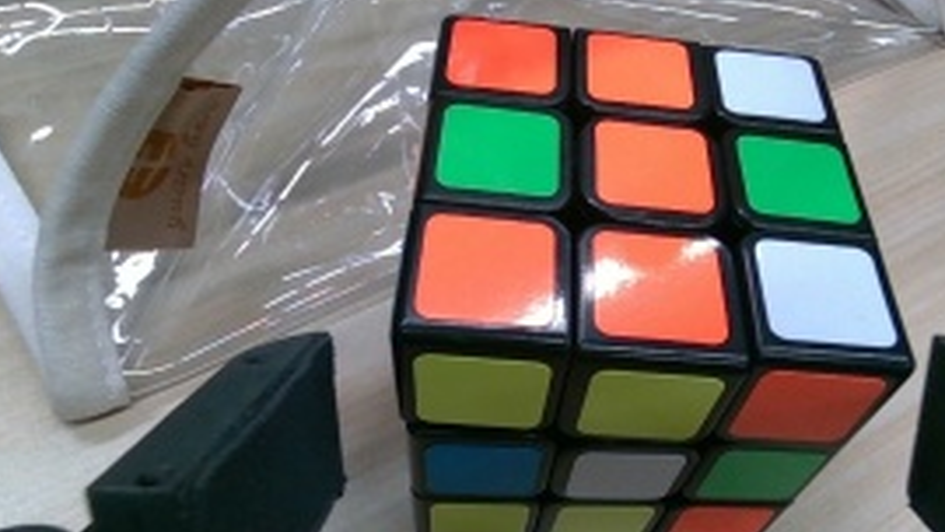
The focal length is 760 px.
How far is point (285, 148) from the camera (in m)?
0.167
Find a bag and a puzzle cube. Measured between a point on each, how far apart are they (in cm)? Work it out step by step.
Bag: at (47, 22), depth: about 17.9 cm
Puzzle cube: at (649, 344), depth: about 8.1 cm
Difference across the image: about 15.2 cm
Depth difference = 17.9 - 8.1 = 9.8 cm
Straight-line distance = sqrt(difference across the image^2 + depth difference^2) = sqrt(15.2^2 + 9.8^2) = 18.1 cm
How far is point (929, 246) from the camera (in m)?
0.177
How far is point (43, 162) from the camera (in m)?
0.155
